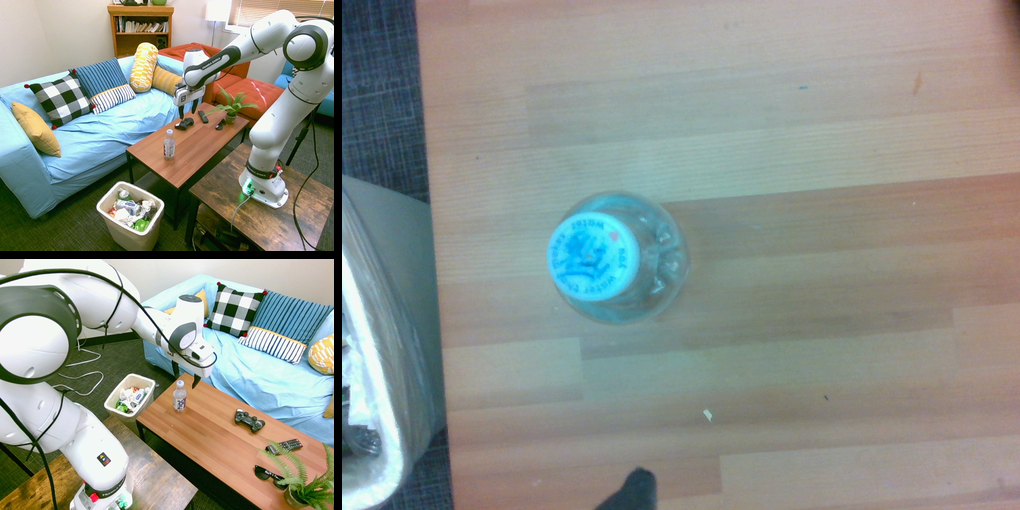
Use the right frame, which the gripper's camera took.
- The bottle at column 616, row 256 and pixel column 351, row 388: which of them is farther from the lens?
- pixel column 351, row 388
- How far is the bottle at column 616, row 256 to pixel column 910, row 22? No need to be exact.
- around 31 cm
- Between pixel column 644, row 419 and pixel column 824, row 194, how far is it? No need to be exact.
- around 20 cm
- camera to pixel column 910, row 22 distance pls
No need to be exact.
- around 44 cm
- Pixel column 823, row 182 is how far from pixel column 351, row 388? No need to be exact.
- around 41 cm
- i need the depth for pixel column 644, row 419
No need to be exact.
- around 44 cm
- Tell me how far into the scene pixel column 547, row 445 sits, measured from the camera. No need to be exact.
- around 44 cm
